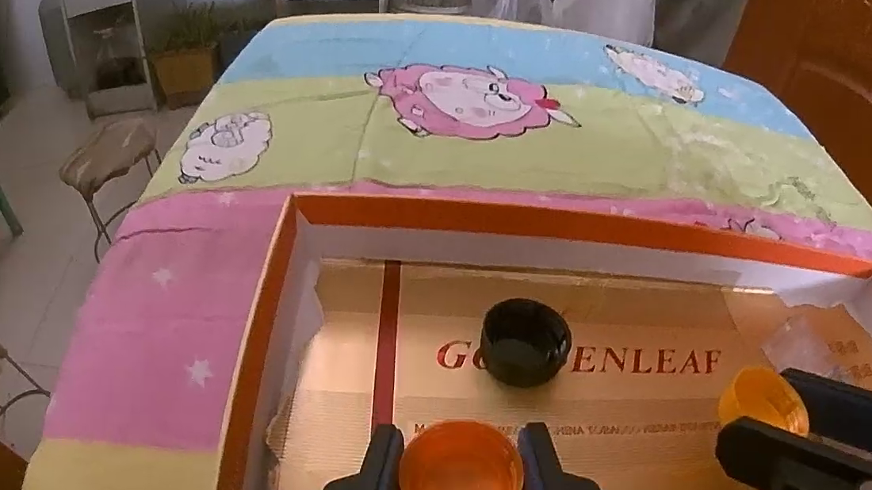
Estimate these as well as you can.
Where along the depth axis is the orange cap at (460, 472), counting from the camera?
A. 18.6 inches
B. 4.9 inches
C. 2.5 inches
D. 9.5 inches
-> B
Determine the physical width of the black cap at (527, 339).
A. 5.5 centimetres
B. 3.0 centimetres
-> B
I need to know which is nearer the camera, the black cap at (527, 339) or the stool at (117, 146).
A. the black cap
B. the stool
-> A
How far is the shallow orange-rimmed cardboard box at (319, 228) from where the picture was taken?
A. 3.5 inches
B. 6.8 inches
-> B
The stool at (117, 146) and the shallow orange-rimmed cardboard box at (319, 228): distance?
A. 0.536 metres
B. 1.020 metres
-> B
